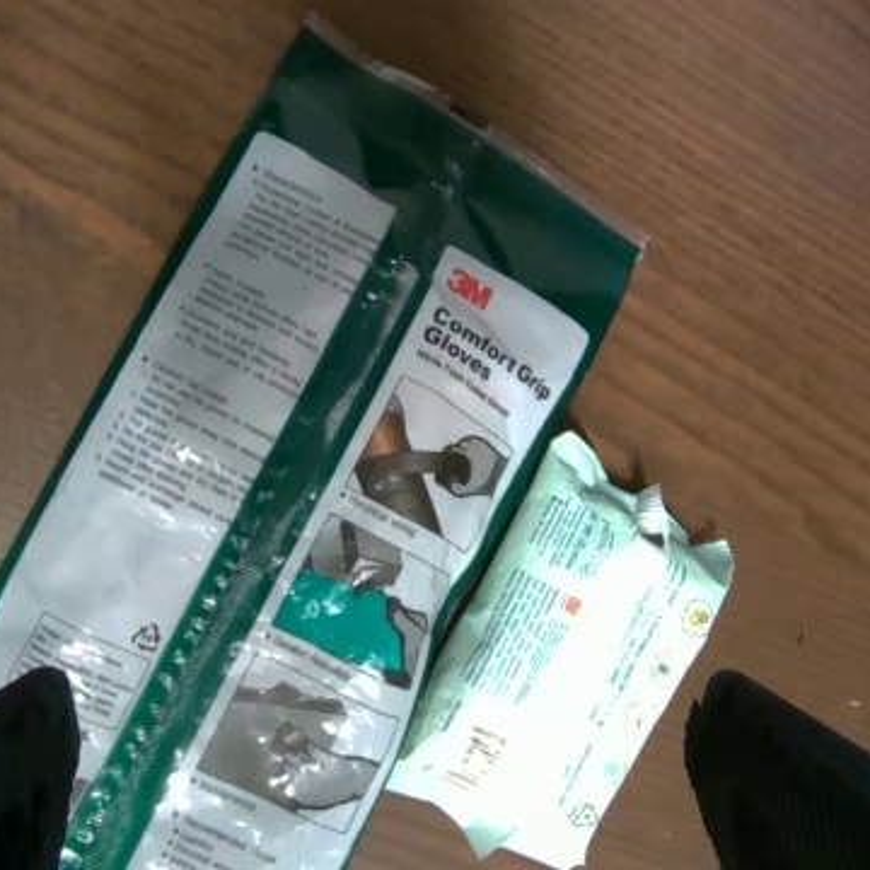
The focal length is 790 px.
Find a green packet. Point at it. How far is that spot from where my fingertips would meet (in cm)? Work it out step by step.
Where the fingertips would meet: pixel (369, 714), depth ~ 9.5 cm
Green packet: pixel (279, 503), depth ~ 23.9 cm
Ahead = object depth - fingertip depth = 23.9 - 9.5 = 14.4 cm
Right of the fingertips ~ -2.9 cm
Down from the fingertips ~ -1.3 cm
Straight-line distance = sqrt(ahead**2 + right**2 + down**2) = sqrt(14.4**2 + (-2.9)**2 + (-1.3)**2) = 14.7 cm
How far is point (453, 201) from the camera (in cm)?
25.9
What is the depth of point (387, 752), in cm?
24.6
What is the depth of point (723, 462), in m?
0.30
